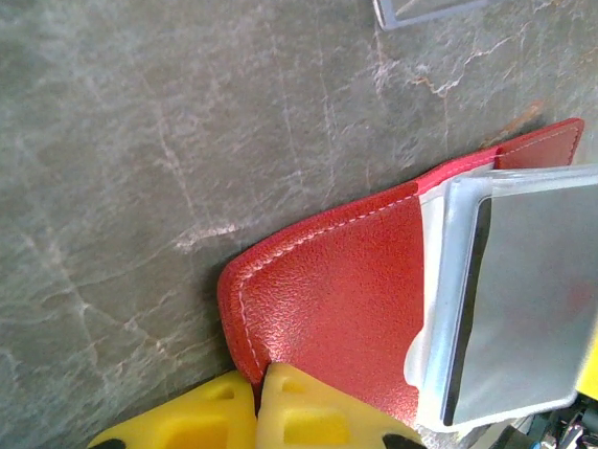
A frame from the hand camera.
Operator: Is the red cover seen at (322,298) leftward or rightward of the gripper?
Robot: right
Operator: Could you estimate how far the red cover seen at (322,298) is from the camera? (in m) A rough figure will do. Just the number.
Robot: 0.09
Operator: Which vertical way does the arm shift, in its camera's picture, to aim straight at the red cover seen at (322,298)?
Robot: up
